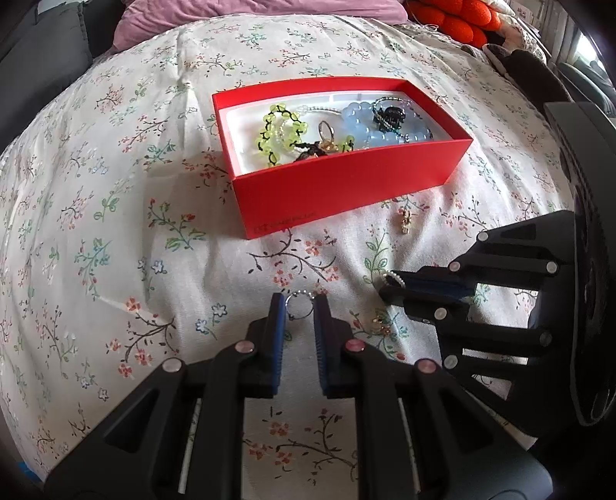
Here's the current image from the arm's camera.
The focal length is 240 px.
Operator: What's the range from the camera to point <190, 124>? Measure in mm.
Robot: 190 mm
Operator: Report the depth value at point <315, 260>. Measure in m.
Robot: 0.144 m
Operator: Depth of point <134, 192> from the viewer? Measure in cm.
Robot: 15.4 cm
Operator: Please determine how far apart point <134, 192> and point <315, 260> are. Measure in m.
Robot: 0.151 m
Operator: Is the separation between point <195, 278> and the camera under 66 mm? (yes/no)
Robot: No
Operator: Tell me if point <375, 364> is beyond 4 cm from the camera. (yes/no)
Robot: Yes
